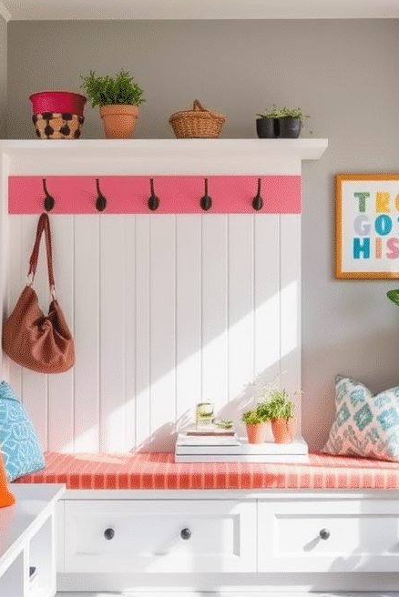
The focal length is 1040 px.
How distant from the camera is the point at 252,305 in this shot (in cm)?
496

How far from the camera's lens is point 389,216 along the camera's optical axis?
496 centimetres

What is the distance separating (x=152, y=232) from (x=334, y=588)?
1.83 metres

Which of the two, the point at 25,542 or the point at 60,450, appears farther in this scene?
the point at 60,450

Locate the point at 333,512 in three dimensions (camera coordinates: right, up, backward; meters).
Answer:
(0.57, -0.91, -4.36)

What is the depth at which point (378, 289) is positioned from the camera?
495 centimetres

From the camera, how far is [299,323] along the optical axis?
4955 millimetres

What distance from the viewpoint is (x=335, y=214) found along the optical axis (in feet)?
16.3

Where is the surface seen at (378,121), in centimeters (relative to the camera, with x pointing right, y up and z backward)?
(85, 84, -499)

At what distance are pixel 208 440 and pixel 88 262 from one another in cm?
105

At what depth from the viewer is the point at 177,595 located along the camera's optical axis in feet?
14.3

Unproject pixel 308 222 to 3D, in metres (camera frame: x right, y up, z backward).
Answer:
(0.52, 0.36, -4.98)

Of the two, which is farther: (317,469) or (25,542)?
(317,469)

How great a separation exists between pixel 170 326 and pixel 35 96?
3.99 feet

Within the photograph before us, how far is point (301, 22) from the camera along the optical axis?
5.02m

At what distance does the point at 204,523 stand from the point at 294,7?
7.86 feet

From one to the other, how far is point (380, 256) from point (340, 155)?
1.70 ft

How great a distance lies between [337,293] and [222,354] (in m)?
0.62

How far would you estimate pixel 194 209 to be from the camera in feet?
16.3

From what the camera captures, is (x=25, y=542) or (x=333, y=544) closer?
(x=25, y=542)

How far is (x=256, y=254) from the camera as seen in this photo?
16.3 ft
